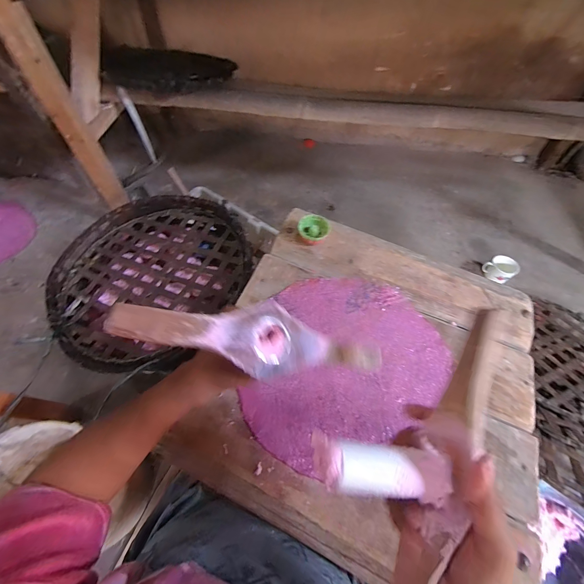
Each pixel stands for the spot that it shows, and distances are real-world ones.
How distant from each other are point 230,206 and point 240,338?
2.184 feet

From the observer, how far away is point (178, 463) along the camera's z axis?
398 millimetres

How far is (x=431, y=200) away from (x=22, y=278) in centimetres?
148.5

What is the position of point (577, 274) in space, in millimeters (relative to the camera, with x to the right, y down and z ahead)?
(1016, -63, 1030)

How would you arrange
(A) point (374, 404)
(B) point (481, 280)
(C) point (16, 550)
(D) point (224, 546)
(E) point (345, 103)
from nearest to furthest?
1. (C) point (16, 550)
2. (D) point (224, 546)
3. (A) point (374, 404)
4. (B) point (481, 280)
5. (E) point (345, 103)

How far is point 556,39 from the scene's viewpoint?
1.019 metres

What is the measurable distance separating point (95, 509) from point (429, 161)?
154.3 cm

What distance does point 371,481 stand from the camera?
0.663 ft

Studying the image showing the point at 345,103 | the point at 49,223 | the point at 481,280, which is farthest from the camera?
the point at 49,223

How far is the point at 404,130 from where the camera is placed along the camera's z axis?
1.318m

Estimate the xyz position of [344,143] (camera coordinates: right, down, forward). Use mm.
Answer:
(251, -705, 1375)

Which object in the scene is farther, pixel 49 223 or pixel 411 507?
pixel 49 223

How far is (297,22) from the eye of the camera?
1.049 m

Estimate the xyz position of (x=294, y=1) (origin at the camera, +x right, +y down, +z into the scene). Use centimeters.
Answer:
(0.8, -100.1, 99.9)

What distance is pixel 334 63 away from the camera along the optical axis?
115.4cm

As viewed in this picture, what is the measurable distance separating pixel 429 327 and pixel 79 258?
0.793 meters

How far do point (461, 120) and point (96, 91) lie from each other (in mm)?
1017

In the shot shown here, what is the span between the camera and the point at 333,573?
0.369 meters

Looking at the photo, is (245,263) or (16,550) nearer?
(16,550)

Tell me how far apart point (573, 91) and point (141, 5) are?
163.8cm

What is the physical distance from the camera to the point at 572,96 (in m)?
1.121

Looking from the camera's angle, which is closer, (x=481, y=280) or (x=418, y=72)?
(x=481, y=280)

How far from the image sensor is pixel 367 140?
135.6 cm
